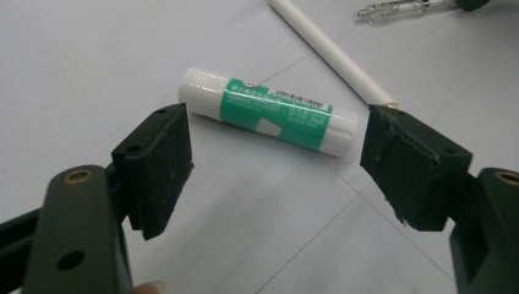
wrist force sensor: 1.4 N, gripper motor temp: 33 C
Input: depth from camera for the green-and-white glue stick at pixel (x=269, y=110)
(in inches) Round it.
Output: approx. 5 inches
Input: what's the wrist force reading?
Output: The wrist force sensor reads 1.4 N.
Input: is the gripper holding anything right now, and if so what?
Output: nothing, the jaws are open
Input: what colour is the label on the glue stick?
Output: mostly green
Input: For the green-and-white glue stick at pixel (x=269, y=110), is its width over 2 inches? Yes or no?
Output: no
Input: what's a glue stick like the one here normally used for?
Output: It's used for sticking paper and other light materials together.
